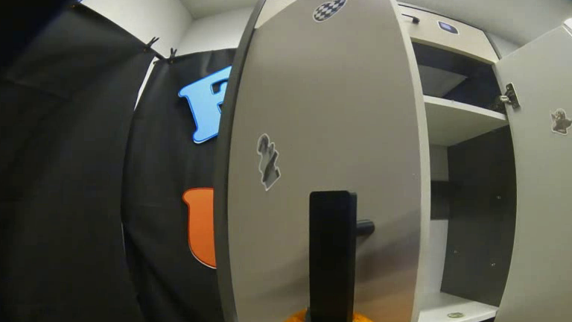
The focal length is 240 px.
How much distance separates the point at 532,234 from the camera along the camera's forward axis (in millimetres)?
199

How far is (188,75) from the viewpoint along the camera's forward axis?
813 millimetres

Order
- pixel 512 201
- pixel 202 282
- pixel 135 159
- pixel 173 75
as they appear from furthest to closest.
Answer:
pixel 173 75, pixel 135 159, pixel 202 282, pixel 512 201

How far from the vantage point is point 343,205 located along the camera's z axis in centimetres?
10.7

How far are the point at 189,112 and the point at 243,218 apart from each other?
66.1cm

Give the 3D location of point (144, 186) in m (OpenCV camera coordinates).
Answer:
(-0.471, 0.066, 0.683)

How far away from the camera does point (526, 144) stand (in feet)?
0.783

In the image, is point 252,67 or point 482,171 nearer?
point 252,67

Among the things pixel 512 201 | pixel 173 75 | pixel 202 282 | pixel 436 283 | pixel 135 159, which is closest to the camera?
pixel 512 201

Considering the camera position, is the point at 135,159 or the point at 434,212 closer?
the point at 434,212

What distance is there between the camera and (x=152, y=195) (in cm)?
67.8

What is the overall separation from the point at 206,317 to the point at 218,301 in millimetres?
92

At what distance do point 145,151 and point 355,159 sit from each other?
2.532ft

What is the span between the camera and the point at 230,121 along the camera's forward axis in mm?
276

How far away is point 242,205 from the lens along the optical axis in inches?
9.28

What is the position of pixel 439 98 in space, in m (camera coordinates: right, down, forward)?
(0.212, -0.115, 0.284)

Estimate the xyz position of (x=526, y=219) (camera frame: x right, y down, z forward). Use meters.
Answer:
(0.372, 0.080, 0.218)

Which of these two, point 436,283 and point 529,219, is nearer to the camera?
point 529,219

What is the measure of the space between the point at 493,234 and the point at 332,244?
0.434 m

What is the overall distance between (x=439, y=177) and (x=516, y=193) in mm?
255

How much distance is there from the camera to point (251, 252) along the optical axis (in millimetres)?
215

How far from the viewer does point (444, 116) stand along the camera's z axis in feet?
1.061
